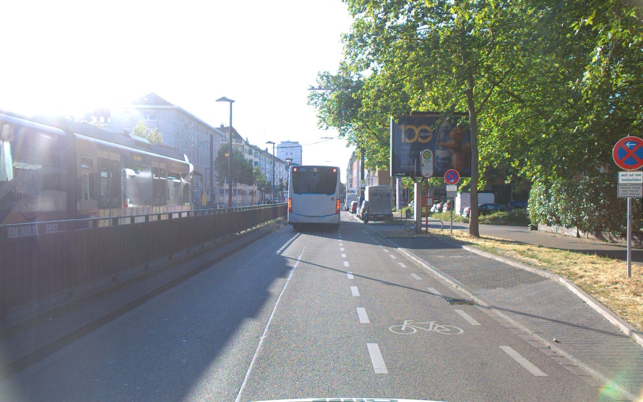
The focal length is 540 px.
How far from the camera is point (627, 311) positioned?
281 inches

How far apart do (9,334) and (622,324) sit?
679 centimetres

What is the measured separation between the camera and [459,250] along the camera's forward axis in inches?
655

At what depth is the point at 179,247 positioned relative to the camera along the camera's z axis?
1169 centimetres

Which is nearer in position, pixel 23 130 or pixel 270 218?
pixel 23 130

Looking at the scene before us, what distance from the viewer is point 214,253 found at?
13.8 meters

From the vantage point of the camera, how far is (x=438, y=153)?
2480 centimetres

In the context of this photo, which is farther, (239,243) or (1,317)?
(239,243)

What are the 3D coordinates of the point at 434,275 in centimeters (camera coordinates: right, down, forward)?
(229, 158, 1148)

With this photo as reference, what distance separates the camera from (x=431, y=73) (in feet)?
58.2

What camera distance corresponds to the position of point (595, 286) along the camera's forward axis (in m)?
9.05

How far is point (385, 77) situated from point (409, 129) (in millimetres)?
2752

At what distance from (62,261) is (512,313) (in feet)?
19.2

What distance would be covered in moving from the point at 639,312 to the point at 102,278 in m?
7.24

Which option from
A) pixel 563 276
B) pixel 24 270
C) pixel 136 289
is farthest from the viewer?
pixel 563 276

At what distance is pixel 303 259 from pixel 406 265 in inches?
104

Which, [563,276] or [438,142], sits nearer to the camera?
[563,276]

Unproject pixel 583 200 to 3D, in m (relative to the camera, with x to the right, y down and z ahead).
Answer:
(10.49, 0.11, 22.13)

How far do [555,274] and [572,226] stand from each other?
571 inches

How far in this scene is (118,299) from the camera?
7.45 meters

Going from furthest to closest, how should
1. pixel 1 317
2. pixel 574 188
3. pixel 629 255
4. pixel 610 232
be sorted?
pixel 574 188 > pixel 610 232 > pixel 629 255 > pixel 1 317

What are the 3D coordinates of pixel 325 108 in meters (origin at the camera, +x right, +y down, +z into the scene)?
(-0.18, -8.75, 55.36)

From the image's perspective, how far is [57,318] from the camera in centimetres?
618
